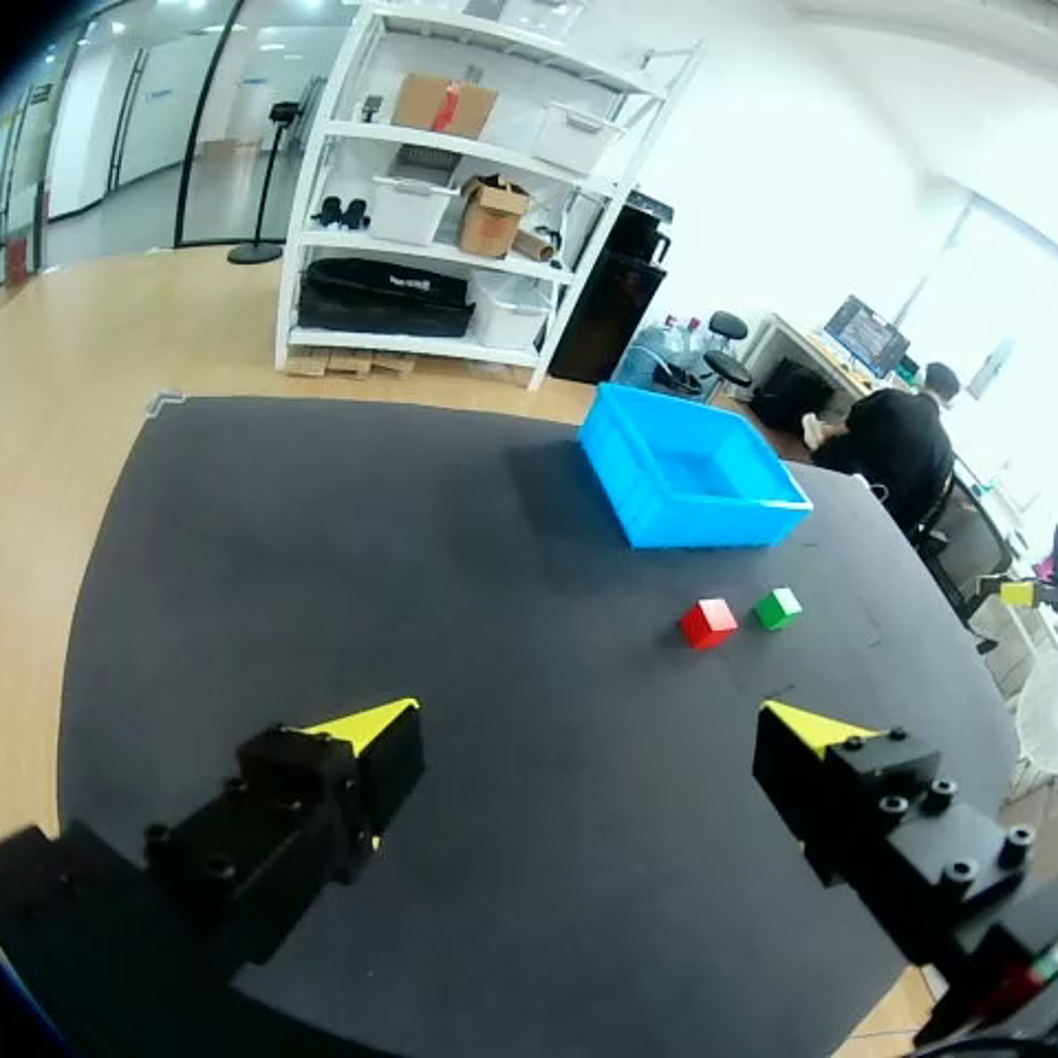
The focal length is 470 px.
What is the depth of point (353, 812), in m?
0.067
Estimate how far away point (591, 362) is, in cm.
216.3
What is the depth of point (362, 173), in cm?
124.0
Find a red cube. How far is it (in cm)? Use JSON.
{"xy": [708, 624], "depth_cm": 35.4}
